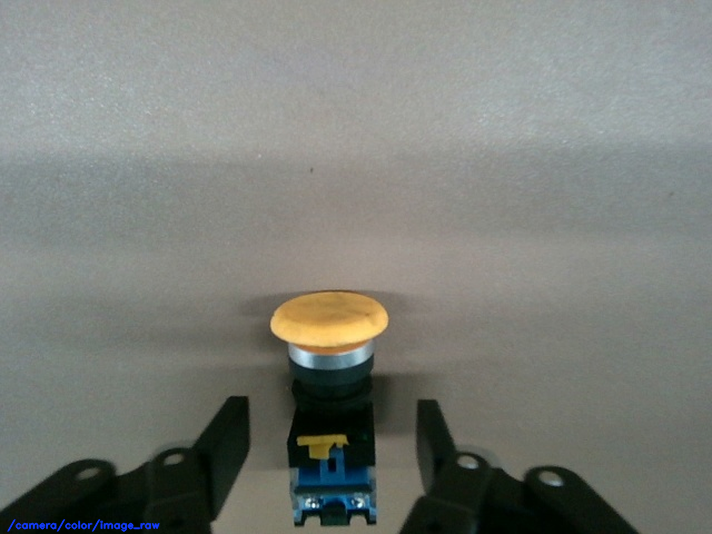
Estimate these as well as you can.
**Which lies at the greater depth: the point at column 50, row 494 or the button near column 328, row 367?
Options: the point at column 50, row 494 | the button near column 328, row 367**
the button near column 328, row 367

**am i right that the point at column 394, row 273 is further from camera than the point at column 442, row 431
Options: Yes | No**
Yes

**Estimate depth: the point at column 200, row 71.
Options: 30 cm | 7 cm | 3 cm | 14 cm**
14 cm

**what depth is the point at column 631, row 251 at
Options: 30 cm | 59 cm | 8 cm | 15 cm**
15 cm

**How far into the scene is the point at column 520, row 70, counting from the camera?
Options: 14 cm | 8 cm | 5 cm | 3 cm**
14 cm

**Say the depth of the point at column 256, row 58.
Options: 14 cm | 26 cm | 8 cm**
14 cm

